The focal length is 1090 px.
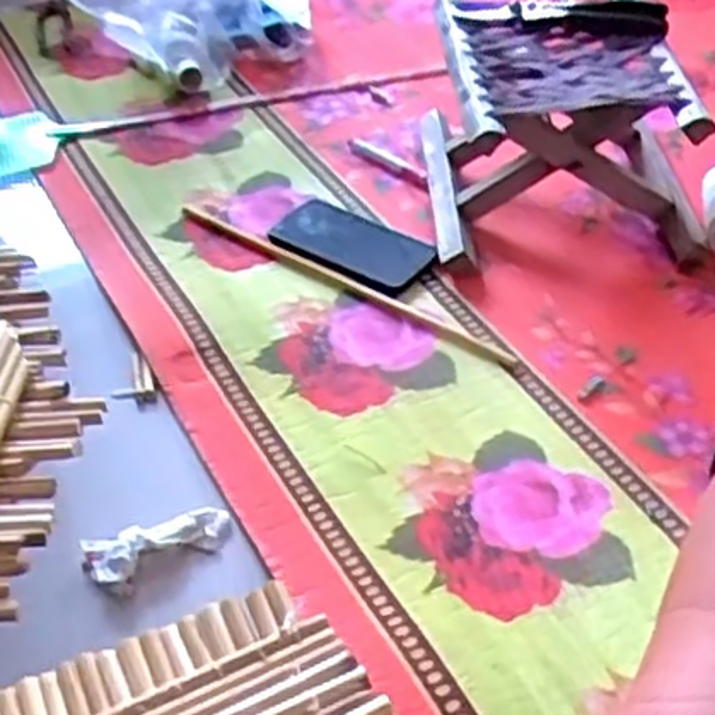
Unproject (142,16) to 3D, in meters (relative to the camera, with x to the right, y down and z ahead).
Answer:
(-0.240, -0.382, 1.220)

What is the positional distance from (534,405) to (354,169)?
1.209ft

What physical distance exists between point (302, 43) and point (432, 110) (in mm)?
207

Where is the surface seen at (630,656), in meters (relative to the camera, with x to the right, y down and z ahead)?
(0.180, 0.197, 0.714)

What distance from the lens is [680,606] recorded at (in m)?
0.25

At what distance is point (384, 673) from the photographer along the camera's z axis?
700 mm

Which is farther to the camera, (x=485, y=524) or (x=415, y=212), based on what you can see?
(x=415, y=212)

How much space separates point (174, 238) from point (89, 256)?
3.62 inches

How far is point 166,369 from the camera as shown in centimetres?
93.9

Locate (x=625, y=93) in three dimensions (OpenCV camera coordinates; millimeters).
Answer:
(240, -237, 963)

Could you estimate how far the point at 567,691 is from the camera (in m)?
0.70

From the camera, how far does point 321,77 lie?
129.0 centimetres

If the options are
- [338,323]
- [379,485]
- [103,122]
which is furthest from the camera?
[103,122]

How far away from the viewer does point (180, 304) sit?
3.289ft

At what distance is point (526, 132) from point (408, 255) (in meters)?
0.16

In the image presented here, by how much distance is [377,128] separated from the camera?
3.946 feet

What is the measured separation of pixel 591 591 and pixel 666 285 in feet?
1.18

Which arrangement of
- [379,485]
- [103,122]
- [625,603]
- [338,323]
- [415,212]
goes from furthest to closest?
1. [103,122]
2. [415,212]
3. [338,323]
4. [379,485]
5. [625,603]

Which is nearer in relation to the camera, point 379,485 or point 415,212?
point 379,485

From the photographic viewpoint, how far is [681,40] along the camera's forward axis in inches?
52.49

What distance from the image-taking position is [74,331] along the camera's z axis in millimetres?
990

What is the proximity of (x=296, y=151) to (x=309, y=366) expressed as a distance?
1.048 ft

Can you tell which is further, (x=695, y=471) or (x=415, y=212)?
(x=415, y=212)
